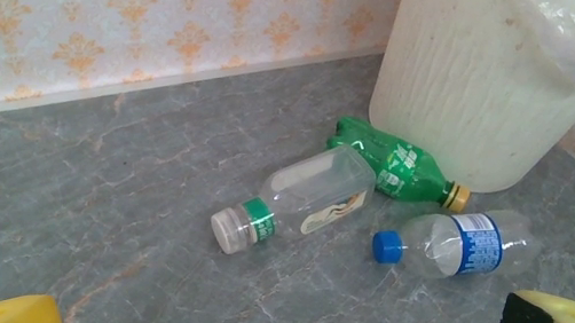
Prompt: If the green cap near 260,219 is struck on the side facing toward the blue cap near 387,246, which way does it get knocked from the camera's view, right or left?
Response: left

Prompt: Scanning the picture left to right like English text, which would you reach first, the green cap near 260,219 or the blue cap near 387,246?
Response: the green cap

